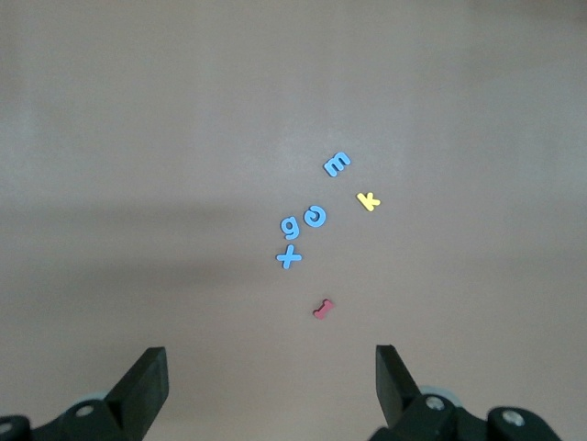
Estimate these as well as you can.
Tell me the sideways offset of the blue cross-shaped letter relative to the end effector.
right 0.4 centimeters
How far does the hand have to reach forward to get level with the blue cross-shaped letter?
37.6 centimeters
